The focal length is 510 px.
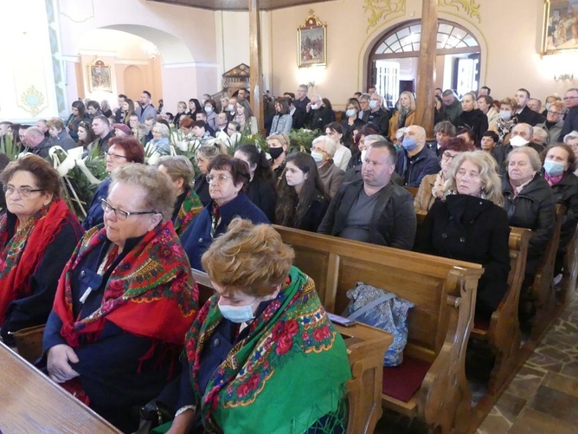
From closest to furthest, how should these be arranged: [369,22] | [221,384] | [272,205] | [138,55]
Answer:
[221,384]
[272,205]
[369,22]
[138,55]

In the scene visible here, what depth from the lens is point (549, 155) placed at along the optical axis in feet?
12.2

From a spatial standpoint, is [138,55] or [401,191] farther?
[138,55]

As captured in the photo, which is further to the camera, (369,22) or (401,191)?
(369,22)

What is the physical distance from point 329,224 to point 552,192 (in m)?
1.40

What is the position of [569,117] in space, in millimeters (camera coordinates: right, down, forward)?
(3167, -1123, 5811)

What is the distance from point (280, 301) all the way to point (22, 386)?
2.36ft

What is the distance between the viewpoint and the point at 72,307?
1.96 metres

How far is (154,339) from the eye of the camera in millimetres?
1807

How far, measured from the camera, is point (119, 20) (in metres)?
10.8

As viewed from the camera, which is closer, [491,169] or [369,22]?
[491,169]

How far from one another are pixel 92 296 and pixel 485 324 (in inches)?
75.2

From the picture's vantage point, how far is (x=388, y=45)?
36.2 feet

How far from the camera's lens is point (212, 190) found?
2646mm

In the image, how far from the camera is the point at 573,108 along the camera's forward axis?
5791 millimetres

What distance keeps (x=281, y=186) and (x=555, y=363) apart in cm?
197

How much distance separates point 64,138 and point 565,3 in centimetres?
798

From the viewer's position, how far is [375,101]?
814 centimetres

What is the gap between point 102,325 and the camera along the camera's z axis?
181 cm

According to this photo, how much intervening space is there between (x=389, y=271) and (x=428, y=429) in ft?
2.17

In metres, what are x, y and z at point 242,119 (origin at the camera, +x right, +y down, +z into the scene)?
(-0.72, -1.52, 8.02)

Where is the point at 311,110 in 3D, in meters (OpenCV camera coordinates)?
(0.41, -1.98, 9.57)

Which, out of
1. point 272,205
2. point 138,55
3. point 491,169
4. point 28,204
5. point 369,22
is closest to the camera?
point 28,204
